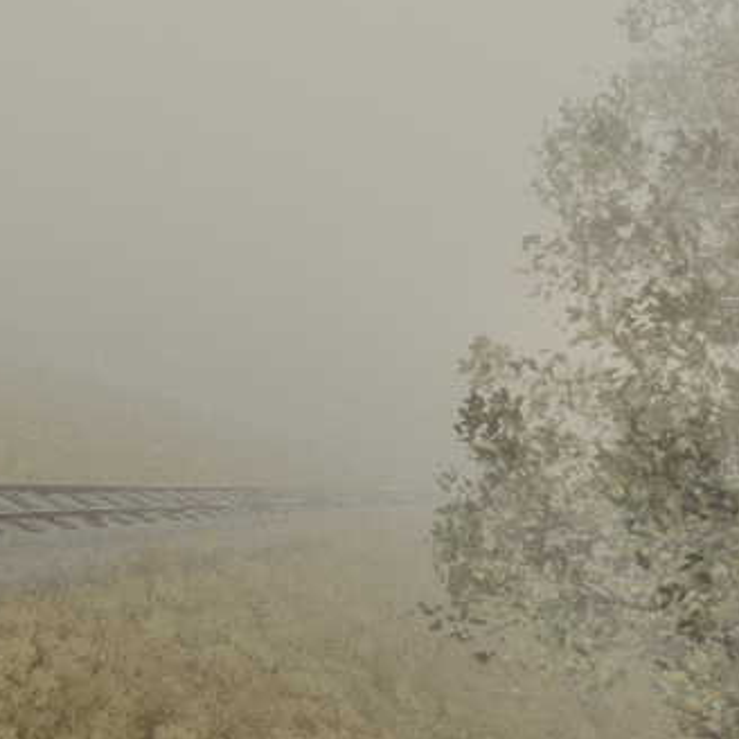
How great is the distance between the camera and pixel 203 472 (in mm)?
31218

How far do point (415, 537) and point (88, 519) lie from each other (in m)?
19.8

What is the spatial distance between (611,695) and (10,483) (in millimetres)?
16419

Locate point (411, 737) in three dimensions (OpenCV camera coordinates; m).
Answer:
(0.62, 5.98, 13.18)

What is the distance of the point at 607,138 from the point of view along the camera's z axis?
9324mm

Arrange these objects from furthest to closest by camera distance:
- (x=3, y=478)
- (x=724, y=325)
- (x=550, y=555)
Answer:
(x=3, y=478) > (x=550, y=555) > (x=724, y=325)

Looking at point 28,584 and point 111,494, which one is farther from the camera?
point 111,494

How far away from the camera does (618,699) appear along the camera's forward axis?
20946 millimetres

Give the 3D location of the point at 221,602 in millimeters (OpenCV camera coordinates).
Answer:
(-3178, 4770, 15946)

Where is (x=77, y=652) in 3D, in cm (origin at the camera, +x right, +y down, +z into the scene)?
(-438, 410, 1122)

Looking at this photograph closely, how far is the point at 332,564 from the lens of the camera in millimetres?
23602

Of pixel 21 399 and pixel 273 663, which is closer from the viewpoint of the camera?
pixel 273 663

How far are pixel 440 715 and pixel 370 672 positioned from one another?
5.35 ft

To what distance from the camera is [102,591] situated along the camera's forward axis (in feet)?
46.5

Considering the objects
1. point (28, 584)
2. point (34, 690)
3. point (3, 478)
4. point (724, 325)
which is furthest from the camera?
point (3, 478)

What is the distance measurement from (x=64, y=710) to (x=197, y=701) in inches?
92.2

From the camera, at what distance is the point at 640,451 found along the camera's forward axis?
9025 millimetres

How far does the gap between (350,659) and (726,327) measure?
10497mm

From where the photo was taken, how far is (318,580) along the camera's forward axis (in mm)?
19960

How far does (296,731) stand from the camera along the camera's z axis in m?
12.0

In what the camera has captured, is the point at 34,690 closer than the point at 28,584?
Yes
